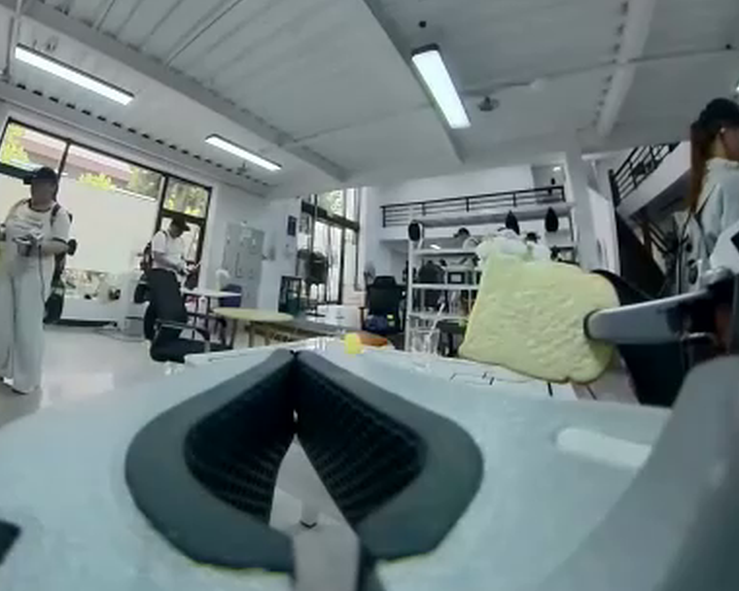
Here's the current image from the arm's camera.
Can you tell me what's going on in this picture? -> A dark-fingered gripper is in the foreground over a pale surface, with another gripper holding what looks like a slice of bread on the right, while several people stand around a bright, high-ceilinged room with tables and shelves.
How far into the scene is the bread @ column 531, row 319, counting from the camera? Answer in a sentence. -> From the lens, the bread @ column 531, row 319 is about 0.9 feet away.
